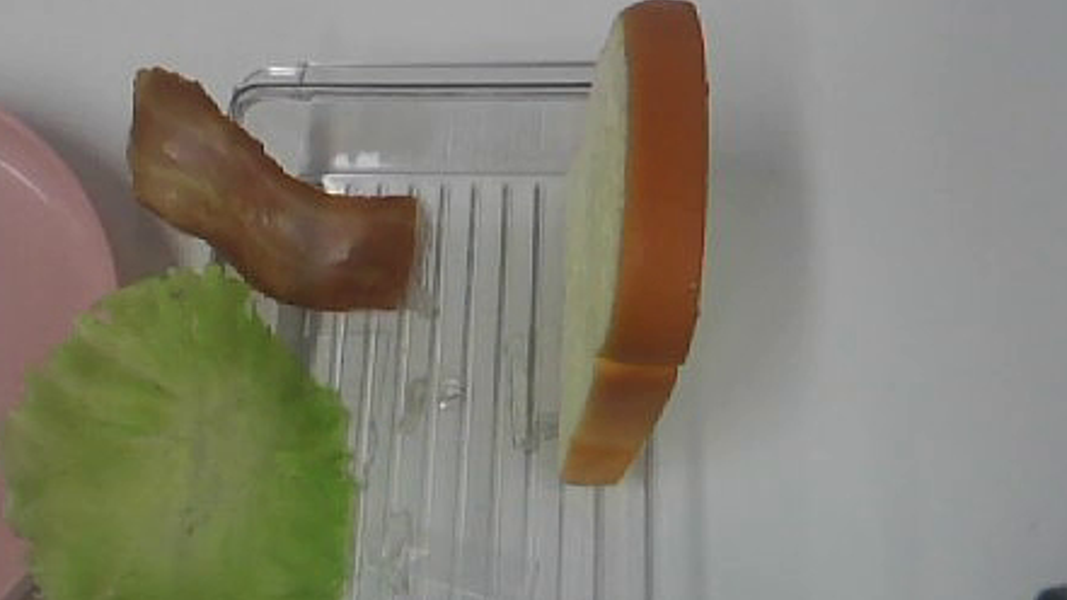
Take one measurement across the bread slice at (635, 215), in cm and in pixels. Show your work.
Real size ~ 12.6 cm
Opposite edges: (627, 467), (643, 3)
Apparent size = sqrt((643 - 627)**2 + (467 - 3)**2) = 464 px
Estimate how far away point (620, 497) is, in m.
0.38
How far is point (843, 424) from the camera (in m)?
0.38
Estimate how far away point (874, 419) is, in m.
0.38
